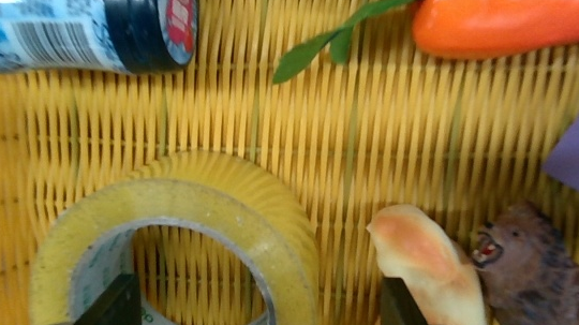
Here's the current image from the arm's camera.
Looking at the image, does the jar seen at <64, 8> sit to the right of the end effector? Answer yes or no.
No.

